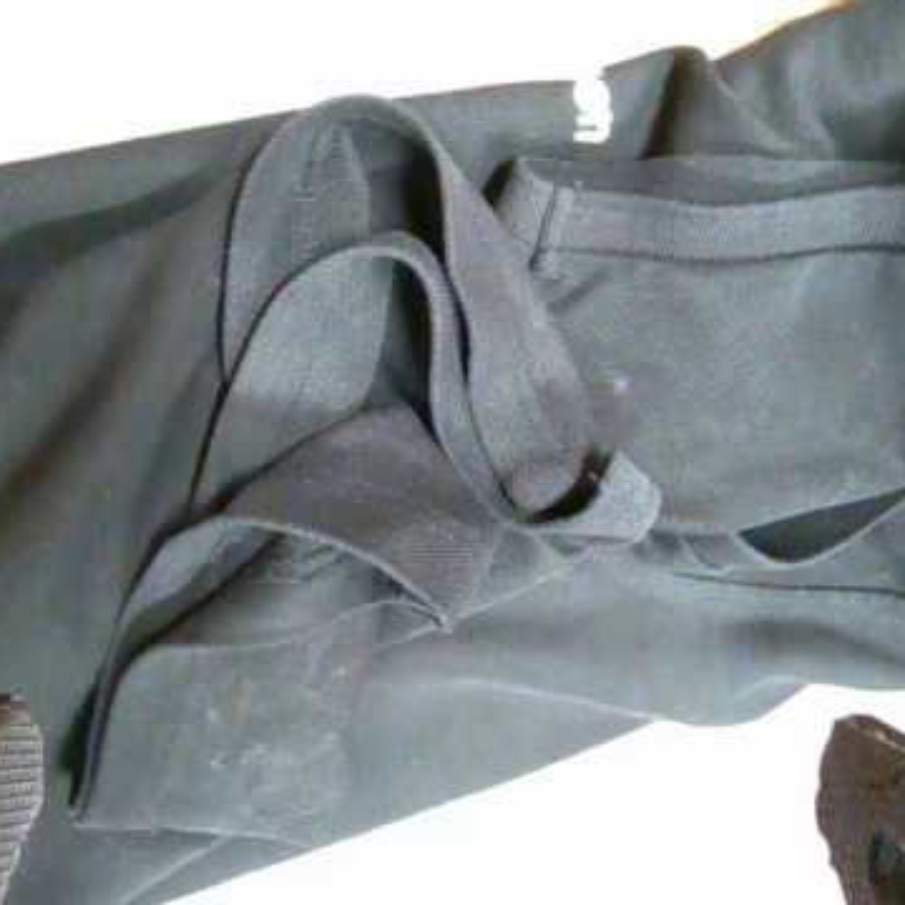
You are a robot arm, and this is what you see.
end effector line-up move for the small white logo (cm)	4 right, then 6 up
